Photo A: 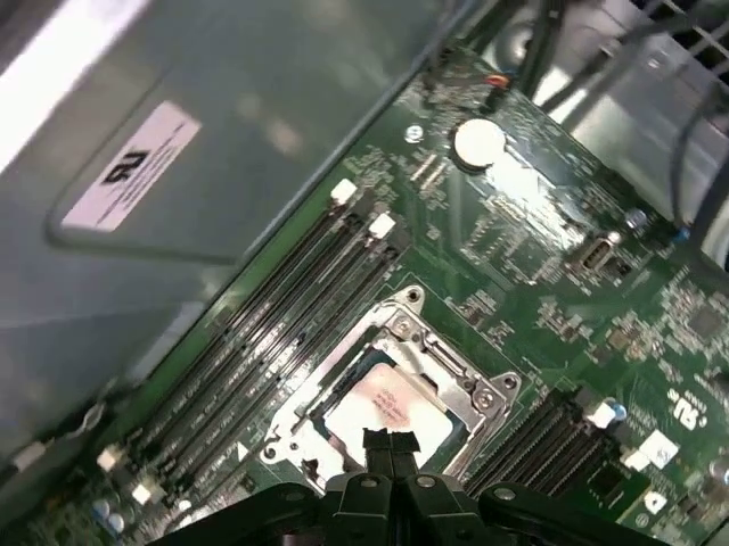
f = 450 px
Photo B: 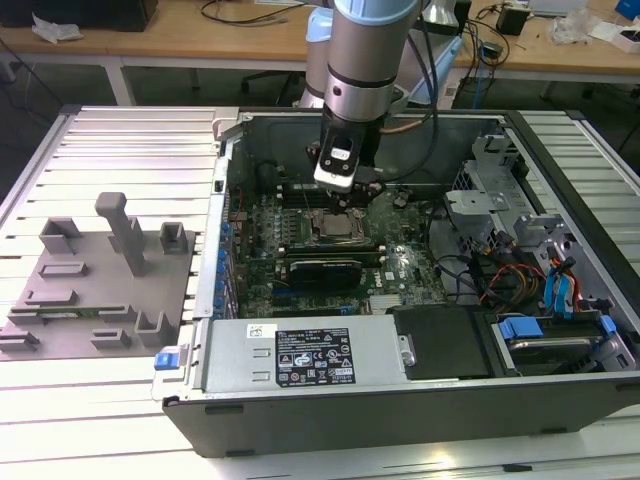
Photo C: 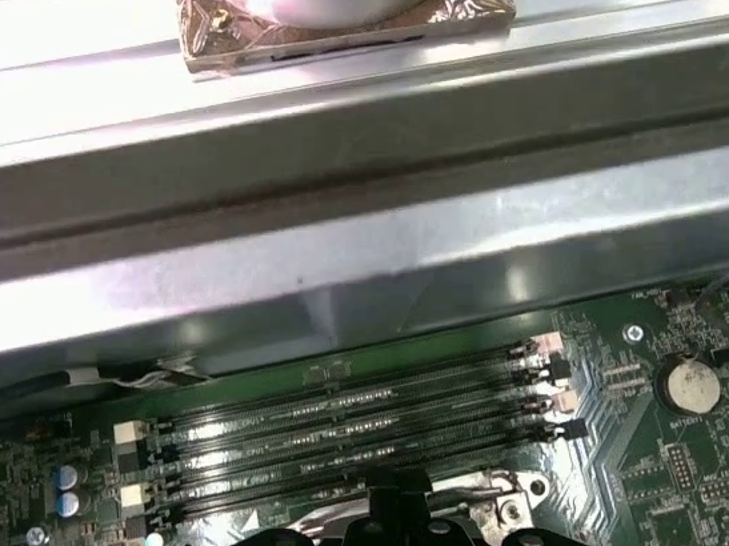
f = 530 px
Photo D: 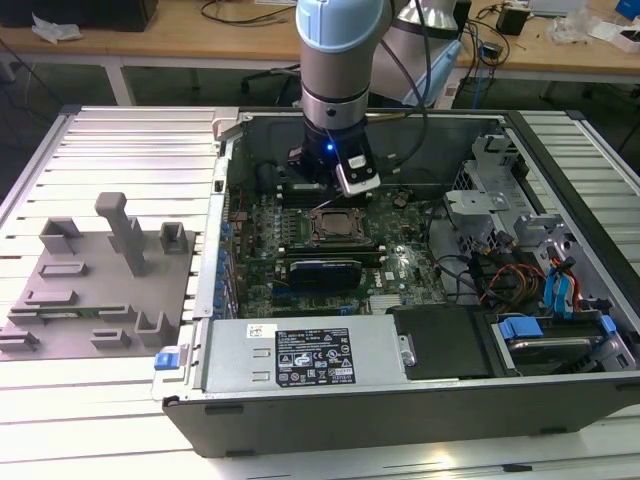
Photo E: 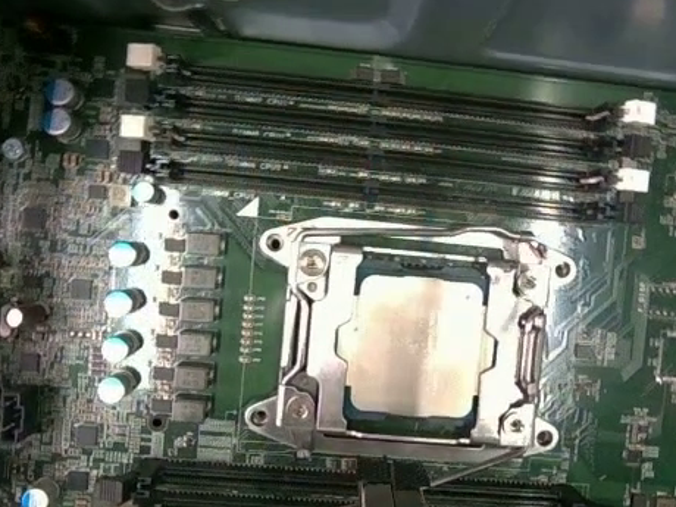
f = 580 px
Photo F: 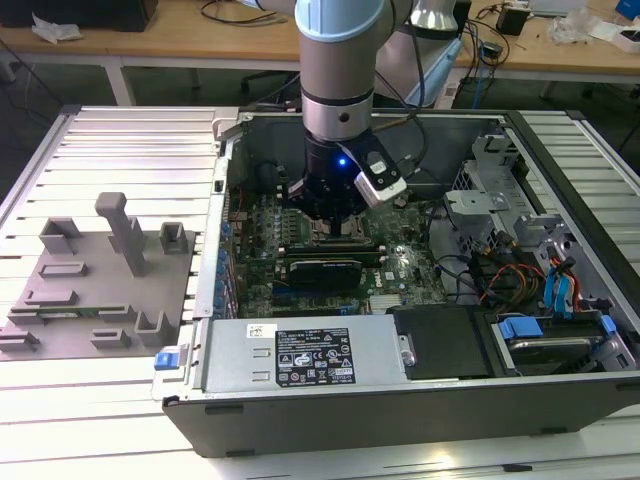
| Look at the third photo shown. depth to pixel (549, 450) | 0.194 m |
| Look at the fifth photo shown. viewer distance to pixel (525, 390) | 0.186 m |
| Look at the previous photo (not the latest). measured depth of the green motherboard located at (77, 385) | 0.187 m |
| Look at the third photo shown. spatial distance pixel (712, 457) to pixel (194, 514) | 0.193 m |
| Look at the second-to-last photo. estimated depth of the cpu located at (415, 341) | 0.182 m |
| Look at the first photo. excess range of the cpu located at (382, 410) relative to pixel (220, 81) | 0.100 m |
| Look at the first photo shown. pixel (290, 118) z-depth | 0.132 m |
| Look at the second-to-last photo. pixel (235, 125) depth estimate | 0.186 m |
